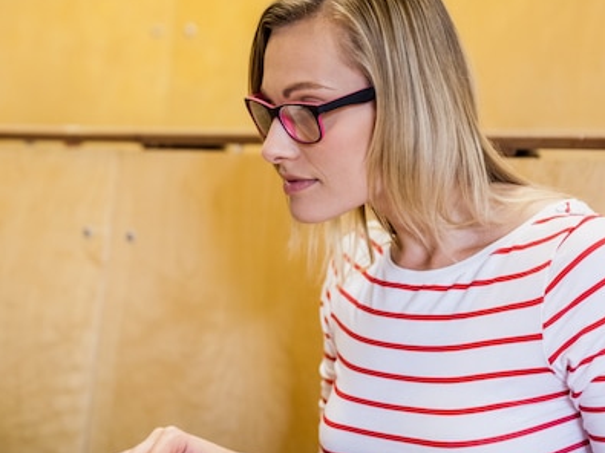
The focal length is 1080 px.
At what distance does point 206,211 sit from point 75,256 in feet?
0.86

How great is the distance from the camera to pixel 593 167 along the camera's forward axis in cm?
142

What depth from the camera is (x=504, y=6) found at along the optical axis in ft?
6.64

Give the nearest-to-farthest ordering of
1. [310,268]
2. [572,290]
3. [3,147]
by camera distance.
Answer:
[572,290]
[310,268]
[3,147]

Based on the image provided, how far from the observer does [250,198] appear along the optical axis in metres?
1.71

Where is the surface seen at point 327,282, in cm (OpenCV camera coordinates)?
(3, 7, 136)

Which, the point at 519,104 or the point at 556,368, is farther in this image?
the point at 519,104

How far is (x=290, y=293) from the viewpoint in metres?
1.67

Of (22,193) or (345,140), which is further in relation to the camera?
(22,193)

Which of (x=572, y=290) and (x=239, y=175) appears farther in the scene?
(x=239, y=175)

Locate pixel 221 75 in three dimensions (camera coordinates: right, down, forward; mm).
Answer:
(-174, -322, 2320)

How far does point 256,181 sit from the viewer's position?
5.59 ft

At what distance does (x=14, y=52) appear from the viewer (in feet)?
8.19

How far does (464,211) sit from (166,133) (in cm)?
76

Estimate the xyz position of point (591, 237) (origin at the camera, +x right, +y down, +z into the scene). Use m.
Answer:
(0.27, 0.01, 1.03)

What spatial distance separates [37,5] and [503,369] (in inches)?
69.7

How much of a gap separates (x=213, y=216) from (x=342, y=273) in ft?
1.53

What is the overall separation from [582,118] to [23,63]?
4.19 feet

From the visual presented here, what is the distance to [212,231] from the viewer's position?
5.69 ft

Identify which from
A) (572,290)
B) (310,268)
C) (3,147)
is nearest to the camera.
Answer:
(572,290)

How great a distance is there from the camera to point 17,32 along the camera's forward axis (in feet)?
8.19

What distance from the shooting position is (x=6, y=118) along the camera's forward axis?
2.48 metres

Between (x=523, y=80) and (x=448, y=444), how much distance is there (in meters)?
1.08
